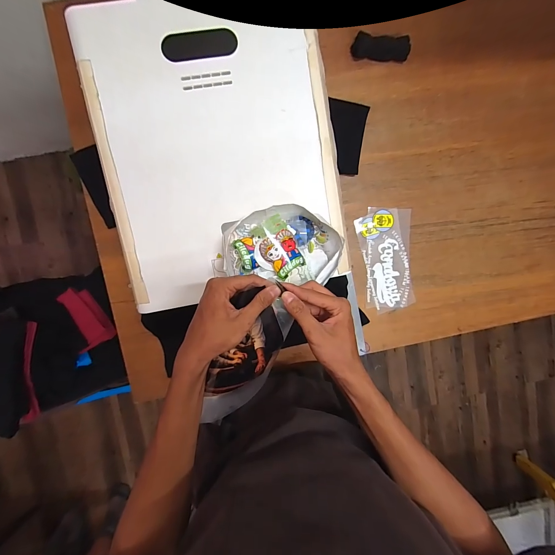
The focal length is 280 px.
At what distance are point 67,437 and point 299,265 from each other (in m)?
1.725

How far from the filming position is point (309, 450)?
0.334m

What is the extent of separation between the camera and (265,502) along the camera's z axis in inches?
10.32

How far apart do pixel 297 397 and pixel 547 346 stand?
195.5 cm

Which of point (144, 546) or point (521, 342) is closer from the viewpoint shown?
point (144, 546)

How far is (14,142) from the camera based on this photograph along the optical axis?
4.439ft

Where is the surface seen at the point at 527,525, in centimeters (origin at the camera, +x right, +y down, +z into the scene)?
(134.0, 132.6, 150.6)

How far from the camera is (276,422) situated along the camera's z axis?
15.51 inches

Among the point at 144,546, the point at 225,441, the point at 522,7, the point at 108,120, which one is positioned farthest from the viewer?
the point at 522,7

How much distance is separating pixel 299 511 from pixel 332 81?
79.3cm

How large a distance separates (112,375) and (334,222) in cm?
83.4

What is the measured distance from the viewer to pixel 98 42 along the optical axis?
44.5 centimetres

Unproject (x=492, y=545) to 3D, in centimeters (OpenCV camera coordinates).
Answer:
(23.8, 29.6, 31.1)

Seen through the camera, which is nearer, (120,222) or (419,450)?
(419,450)

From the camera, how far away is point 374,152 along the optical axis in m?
0.677

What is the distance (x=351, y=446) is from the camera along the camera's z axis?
35.9 cm

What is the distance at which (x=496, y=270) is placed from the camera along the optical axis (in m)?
0.741

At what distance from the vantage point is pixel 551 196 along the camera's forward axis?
0.732 metres

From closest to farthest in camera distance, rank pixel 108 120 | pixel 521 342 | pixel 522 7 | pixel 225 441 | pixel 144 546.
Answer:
pixel 144 546
pixel 225 441
pixel 108 120
pixel 522 7
pixel 521 342

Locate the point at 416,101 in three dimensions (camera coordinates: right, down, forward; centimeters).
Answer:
(33.5, -42.3, 67.8)

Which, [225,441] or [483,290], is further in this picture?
[483,290]

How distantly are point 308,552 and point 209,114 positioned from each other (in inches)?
22.49

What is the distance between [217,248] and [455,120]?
664 mm
